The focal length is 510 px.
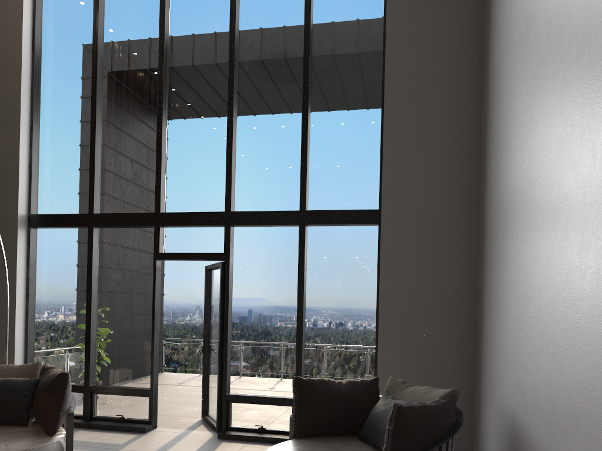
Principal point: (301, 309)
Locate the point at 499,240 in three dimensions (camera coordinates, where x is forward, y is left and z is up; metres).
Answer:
(3.92, -1.51, 0.52)

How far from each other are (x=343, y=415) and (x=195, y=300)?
2079 cm

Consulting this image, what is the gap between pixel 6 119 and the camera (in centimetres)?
617

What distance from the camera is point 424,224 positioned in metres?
5.17

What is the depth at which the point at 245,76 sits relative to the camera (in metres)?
5.84

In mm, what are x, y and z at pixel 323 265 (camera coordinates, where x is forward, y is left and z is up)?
(5654, -242, 485)

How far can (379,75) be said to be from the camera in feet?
18.2

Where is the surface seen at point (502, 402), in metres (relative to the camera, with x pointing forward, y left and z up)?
(3.63, -1.42, -0.66)

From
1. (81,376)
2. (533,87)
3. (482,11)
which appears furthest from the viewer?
(81,376)

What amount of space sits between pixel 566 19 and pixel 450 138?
9.30 feet

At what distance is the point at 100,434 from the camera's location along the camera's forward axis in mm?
5677

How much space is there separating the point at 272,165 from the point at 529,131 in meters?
3.28

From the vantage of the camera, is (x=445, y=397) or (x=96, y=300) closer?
(x=445, y=397)

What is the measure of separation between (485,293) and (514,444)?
5.57ft

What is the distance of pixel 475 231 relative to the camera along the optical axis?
5072mm

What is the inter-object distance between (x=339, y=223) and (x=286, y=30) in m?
2.28

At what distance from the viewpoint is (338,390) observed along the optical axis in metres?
4.23

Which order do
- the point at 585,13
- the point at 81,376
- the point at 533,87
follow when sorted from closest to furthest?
1. the point at 585,13
2. the point at 533,87
3. the point at 81,376

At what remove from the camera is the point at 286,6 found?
575cm

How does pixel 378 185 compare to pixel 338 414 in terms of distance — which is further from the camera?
pixel 378 185

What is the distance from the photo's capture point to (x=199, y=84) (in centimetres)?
595

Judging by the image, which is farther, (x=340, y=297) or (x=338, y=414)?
(x=340, y=297)

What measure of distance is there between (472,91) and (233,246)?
2960mm
